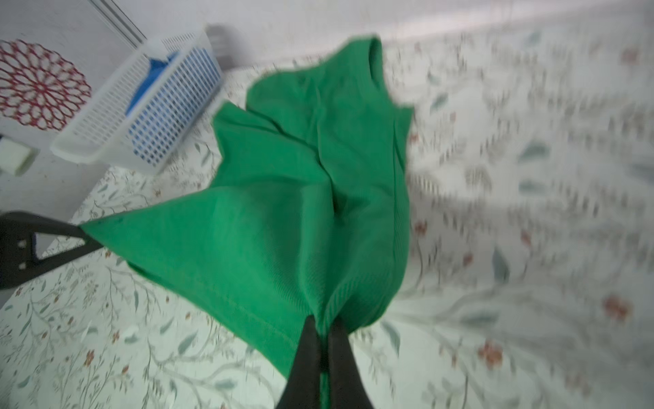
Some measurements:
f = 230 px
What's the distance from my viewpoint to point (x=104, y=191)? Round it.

Around 53 cm

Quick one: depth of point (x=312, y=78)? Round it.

Around 40 cm

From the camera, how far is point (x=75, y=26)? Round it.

Around 54 cm

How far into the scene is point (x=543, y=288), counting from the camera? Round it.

Around 18 cm

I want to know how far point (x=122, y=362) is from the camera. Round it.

Around 30 cm

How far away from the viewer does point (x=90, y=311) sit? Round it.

Around 36 cm

